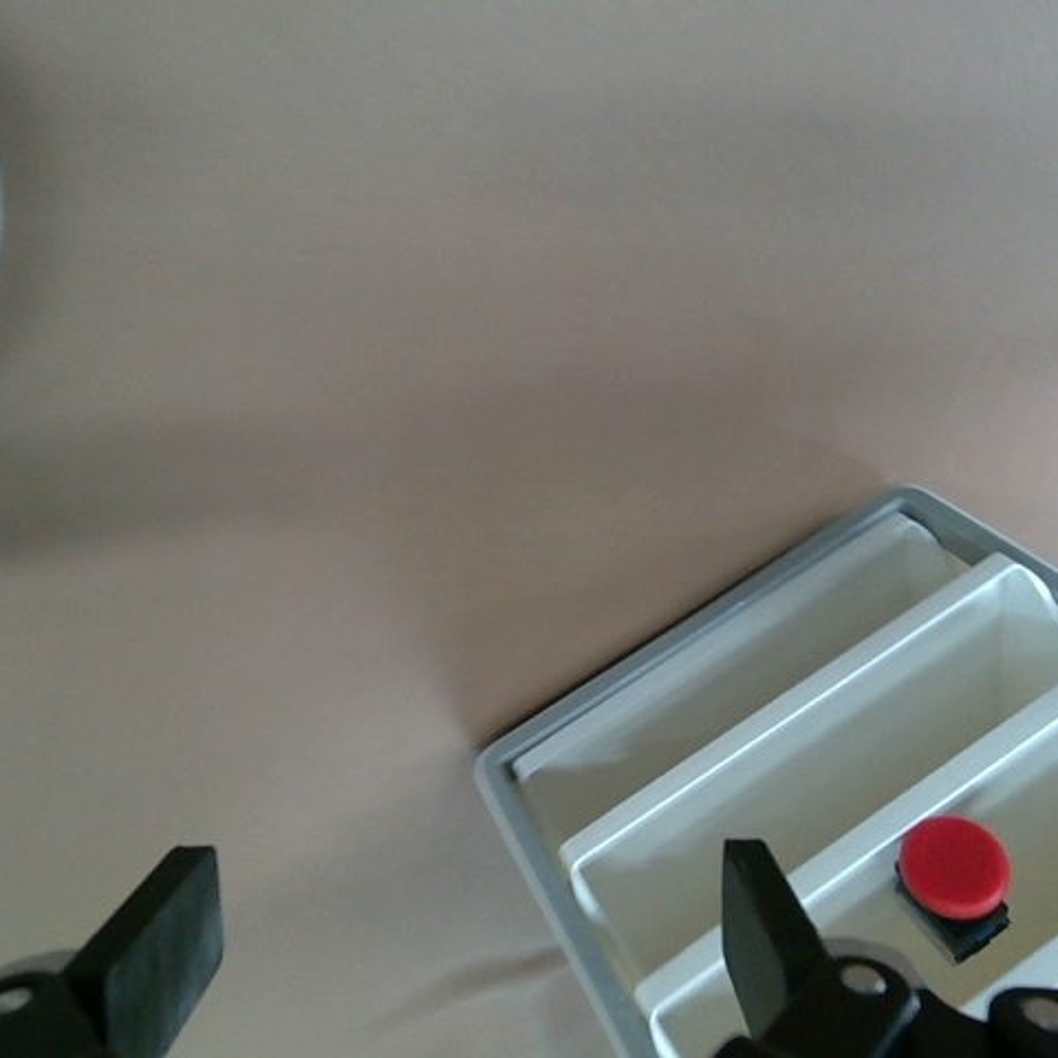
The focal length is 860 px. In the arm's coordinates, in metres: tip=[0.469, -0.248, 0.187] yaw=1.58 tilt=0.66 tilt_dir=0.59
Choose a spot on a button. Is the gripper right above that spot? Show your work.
Button: at (955, 871)
Where the gripper would land: (286, 421)
Gap right in the image ~ 0.191 m
Gap up in the image ~ -0.146 m
Image right, in the arm's axes = (cos(yaw), sin(yaw)) = (cos(1.58), sin(1.58)) = (-0.009, 1.000)
Image up, in the arm's axes = (-sin(yaw), cos(yaw)) = (-1.000, -0.009)
Move = gap right * image right + gap up * image up = 0.191 * (-0.009, 1.000) + (-0.146) * (-1.000, -0.009) = (0.144, 0.192) m
Target = tip + move = (0.469, -0.248) + (0.144, 0.192) = (0.613, -0.056) m
Length of the move = sqrt(0.144**2 + 0.192**2) = 0.240 m
Lined up (within 0.02 m)? 0.240 >= 0.02, so no
